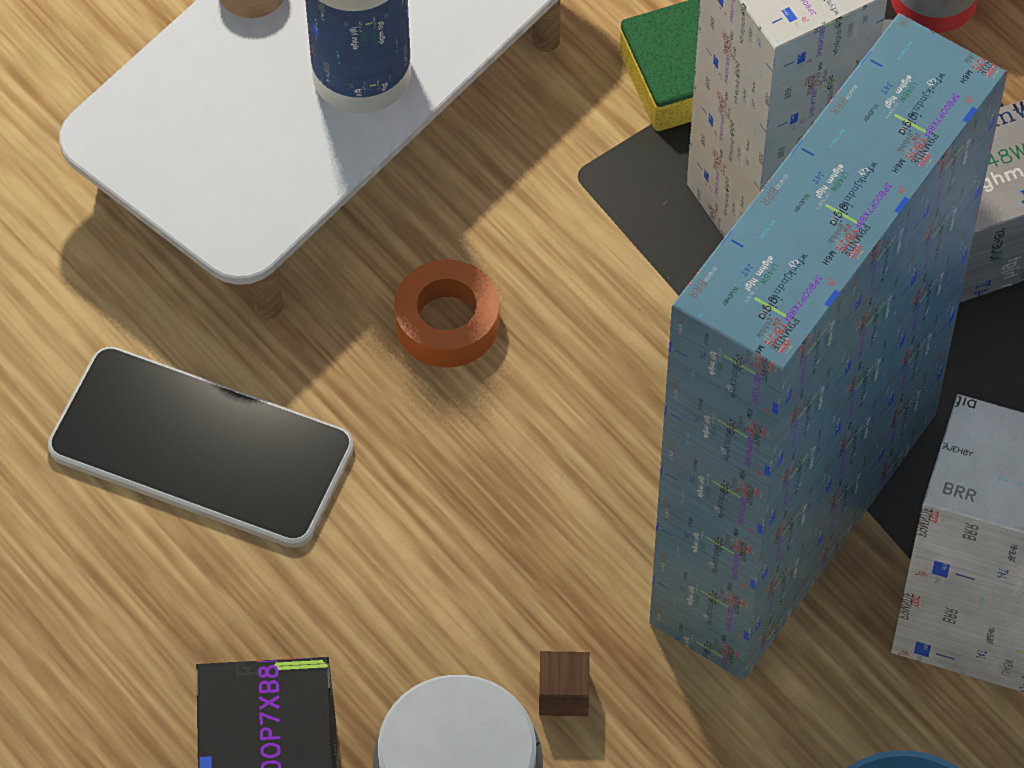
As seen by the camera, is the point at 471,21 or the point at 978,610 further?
the point at 471,21

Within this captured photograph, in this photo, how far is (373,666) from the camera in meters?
1.79

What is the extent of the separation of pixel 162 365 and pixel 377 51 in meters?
0.20

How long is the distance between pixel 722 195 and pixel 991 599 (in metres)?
0.30

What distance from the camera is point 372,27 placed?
5.940 feet

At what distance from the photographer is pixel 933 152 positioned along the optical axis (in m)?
1.56

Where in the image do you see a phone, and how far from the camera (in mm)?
(201, 446), 1844 mm

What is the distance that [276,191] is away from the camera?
1.85m

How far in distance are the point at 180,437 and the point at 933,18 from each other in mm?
488

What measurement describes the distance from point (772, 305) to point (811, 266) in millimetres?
27

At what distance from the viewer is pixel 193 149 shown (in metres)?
1.87

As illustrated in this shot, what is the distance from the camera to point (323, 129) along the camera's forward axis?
187.2 cm

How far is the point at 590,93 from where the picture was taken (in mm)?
1963

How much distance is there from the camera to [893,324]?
1.65 metres

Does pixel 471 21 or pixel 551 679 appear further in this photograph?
pixel 471 21

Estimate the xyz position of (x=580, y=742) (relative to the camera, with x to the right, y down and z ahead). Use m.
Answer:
(0.034, 0.181, 1.769)

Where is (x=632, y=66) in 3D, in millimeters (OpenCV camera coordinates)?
(67, -177, 1954)
